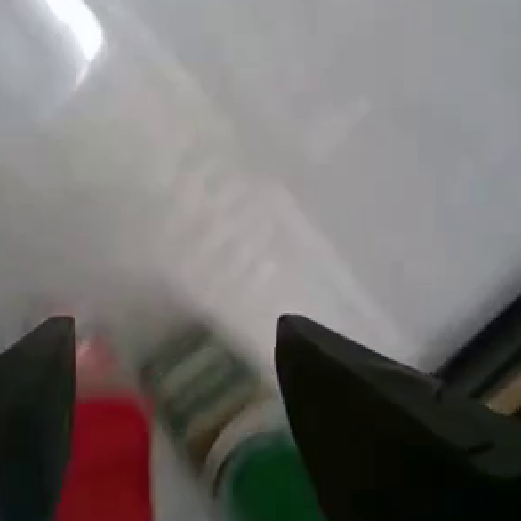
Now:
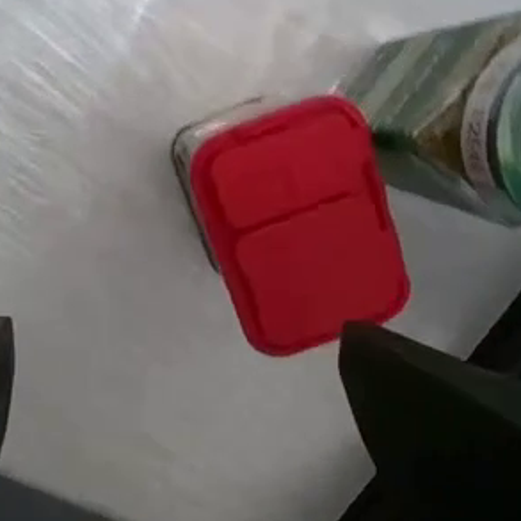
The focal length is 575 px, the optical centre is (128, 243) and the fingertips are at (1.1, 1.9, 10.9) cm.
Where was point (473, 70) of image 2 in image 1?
[223, 417]
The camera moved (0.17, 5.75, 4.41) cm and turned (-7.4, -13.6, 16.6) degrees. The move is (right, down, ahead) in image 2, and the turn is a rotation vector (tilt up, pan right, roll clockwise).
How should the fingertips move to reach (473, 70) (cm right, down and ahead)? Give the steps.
Same point in image 1: (223, 417)
Lens distortion: small
With the camera's turn undone = (223, 417) rotated by (7.4, 13.6, -16.6) degrees = (404, 294)
Disparity in y = 294 - 70 = 224 px
Pixels from centre = 294 - 243 = 51 px
Depth = (focal length * move down - pixels from centre * move ahead) / disparity = (575 * 5.75 - 51 * 4.41) / 224 = (3306.25 - 224.91) / 224 = 3081.34 / 224 = 13.8 cm
Right of the camera = (x - centre x) * depth / focal length = (473 - 128) * 13.8 / 575 = 8.3 cm
Down from the camera = (y - centre y) * depth / focal length = (70 - 243) * 13.8 / 575 = -4.2 cm
From the fingertips = (right, down, depth) - fingertips = (8.3, -4.2, 13.8) - (1.1, 1.9, 10.9) = (7.2, -6.1, 2.9) cm
Between the fingers? no
